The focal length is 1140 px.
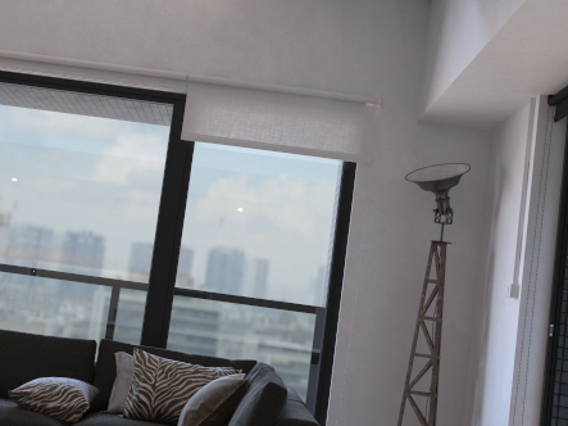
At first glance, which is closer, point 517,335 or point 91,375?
point 517,335

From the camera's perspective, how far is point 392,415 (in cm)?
599

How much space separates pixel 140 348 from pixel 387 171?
164 cm

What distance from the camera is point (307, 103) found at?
6.12 meters

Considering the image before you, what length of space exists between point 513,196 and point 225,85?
166 cm

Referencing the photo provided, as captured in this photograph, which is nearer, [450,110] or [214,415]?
[214,415]

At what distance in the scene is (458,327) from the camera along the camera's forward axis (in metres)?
6.05

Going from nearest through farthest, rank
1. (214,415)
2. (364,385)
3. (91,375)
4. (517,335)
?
(214,415)
(517,335)
(91,375)
(364,385)

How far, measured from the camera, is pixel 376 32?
618 centimetres

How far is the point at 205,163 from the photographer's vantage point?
6159mm

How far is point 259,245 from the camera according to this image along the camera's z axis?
6129 millimetres

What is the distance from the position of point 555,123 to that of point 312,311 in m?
1.70

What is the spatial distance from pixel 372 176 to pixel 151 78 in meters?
1.30

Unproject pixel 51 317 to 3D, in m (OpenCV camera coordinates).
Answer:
(-1.24, 0.56, 6.05)

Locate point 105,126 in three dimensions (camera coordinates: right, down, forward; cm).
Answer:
(-97, -47, 616)

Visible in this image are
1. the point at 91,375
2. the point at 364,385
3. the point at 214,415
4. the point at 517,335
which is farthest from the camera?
the point at 364,385

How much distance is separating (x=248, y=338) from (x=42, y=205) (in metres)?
1.32

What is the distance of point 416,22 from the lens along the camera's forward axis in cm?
619

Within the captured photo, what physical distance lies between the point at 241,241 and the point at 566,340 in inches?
72.4

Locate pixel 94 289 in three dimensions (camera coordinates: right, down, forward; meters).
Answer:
(-1.02, 0.41, 6.07)

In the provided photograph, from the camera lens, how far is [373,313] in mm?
6037

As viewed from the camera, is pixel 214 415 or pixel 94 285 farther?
pixel 94 285

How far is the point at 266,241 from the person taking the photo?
20.1 feet
